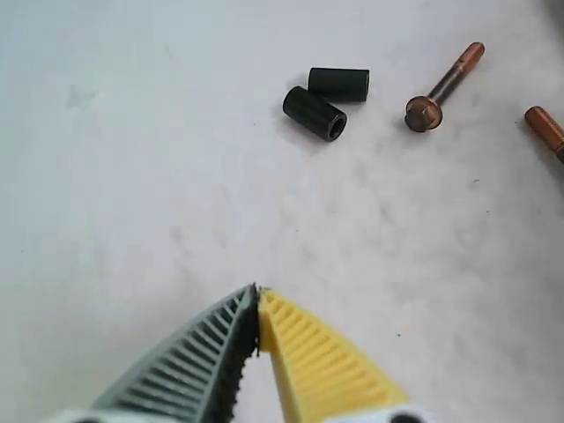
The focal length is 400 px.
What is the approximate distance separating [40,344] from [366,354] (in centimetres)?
14.9

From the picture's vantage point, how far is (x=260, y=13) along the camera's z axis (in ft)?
0.86

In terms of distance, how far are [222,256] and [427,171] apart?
10.9cm

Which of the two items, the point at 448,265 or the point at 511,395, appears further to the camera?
the point at 448,265

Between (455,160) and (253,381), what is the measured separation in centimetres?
14.0

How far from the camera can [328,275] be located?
182mm

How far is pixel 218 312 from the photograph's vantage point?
112 millimetres

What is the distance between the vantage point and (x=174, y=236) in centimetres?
20.3

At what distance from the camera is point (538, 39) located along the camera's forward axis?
0.22 metres

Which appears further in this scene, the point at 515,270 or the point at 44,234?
the point at 44,234

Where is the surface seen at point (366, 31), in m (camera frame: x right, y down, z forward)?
(0.050, -0.109, 0.240)

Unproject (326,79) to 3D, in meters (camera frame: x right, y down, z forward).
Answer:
(0.024, -0.073, 0.219)

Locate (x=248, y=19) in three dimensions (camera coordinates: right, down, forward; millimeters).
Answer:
(-22, -126, 261)

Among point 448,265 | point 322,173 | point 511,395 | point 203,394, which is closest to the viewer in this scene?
point 203,394

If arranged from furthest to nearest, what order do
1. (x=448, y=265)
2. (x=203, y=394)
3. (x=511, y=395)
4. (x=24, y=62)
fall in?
(x=24, y=62), (x=448, y=265), (x=511, y=395), (x=203, y=394)

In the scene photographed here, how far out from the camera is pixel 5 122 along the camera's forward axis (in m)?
0.26

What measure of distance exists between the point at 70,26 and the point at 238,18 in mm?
128

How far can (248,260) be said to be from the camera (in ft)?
0.63

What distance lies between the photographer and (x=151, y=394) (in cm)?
8.3

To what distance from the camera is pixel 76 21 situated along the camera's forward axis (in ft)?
0.95

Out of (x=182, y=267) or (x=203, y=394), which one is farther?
(x=182, y=267)

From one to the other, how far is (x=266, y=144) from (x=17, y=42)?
0.22 meters

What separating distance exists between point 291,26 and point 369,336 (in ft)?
0.63
